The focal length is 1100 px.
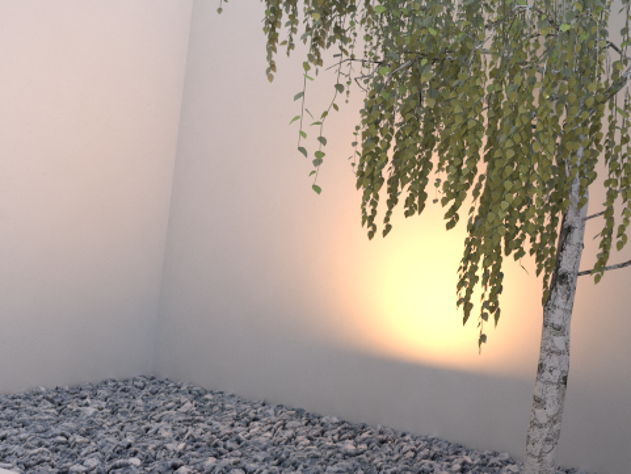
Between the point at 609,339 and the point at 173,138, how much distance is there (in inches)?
93.7

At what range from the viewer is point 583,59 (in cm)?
269

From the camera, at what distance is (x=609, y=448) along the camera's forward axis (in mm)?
3937

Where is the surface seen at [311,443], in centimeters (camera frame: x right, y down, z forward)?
(1, 78, 431)

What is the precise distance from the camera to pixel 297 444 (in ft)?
14.0

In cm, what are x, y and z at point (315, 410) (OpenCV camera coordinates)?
(3, 73, 484)

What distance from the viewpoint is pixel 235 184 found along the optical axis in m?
5.17

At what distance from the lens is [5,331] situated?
488 cm

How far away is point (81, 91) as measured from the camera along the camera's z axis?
5.00 meters

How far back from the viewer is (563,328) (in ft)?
11.4

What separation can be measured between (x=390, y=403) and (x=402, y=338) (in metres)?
0.27

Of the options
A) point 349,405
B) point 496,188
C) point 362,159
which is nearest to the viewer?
point 496,188

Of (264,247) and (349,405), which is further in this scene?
(264,247)

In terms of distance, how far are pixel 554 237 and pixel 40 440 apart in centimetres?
221

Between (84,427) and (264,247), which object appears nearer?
(84,427)

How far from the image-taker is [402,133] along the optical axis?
300 centimetres

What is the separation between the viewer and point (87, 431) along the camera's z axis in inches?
171

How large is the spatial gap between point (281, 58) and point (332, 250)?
90cm

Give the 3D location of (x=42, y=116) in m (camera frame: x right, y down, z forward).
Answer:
(-1.07, -0.49, 4.88)

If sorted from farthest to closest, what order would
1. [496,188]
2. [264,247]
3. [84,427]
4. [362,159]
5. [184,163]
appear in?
[184,163]
[264,247]
[84,427]
[362,159]
[496,188]

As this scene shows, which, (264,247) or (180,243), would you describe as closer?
(264,247)

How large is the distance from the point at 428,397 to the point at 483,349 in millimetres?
321

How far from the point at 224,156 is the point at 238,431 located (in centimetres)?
137
